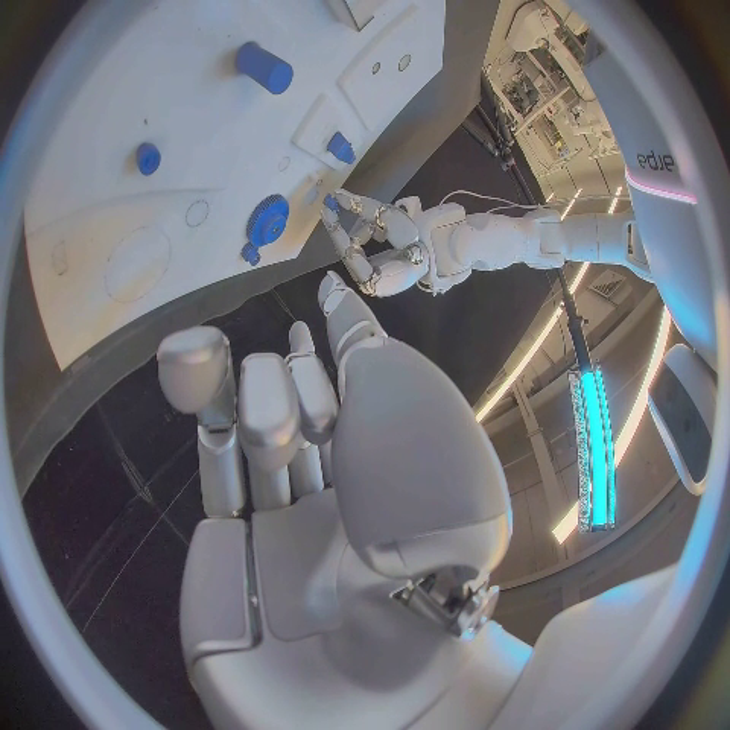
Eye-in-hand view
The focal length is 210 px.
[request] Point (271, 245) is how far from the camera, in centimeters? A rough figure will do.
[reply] Roughly 28 centimeters from the viewpoint.
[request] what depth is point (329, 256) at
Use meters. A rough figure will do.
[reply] Somewhere near 0.56 meters.
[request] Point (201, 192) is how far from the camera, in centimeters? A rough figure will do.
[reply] Roughly 12 centimeters.
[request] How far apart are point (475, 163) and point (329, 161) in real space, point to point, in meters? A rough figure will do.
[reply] Around 0.62 meters, point to point.
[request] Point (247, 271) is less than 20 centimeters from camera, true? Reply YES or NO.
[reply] NO
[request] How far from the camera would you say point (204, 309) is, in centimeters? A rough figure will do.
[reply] Roughly 24 centimeters from the viewpoint.
